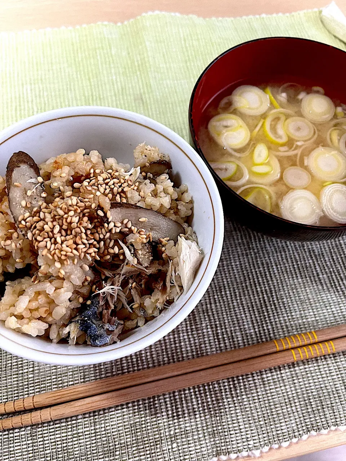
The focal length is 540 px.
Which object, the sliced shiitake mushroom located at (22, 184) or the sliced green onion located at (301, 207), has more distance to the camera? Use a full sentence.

When the sliced shiitake mushroom located at (22, 184) and the sliced green onion located at (301, 207) are compared by camera distance, the farther is the sliced green onion.

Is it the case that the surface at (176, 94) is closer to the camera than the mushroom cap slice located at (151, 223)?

No

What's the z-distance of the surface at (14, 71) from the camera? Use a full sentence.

From the lens, the surface at (14, 71) is about 354 mm away.

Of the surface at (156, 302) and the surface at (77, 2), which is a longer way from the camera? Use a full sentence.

Comparing the surface at (156, 302) with the surface at (77, 2), the object at greater depth is the surface at (77, 2).

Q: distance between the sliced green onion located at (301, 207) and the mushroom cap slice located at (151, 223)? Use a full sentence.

Taking depth into account, the sliced green onion located at (301, 207) and the mushroom cap slice located at (151, 223) are 91 mm apart.

